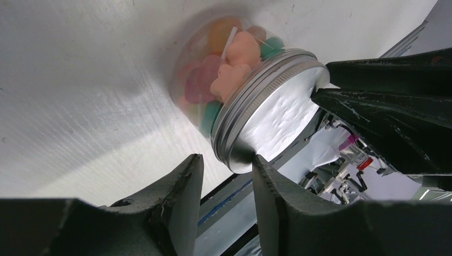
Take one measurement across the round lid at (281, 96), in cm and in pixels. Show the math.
Real span ~ 7.4 cm
Endpoints: (222, 161), (316, 58)
Apparent span = sqrt((316 - 222)**2 + (161 - 58)**2) = 139 px
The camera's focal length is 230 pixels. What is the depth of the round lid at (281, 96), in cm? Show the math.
Depth = focal length * real span / apparent span = 230 * 7.4 / 139 = 12.2 cm
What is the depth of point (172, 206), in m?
0.071
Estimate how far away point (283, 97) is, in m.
0.120
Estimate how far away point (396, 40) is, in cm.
45.9
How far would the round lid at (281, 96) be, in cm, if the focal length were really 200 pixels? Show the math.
Depth = focal length * real span / apparent span = 200 * 7.4 / 139 = 10.6 cm
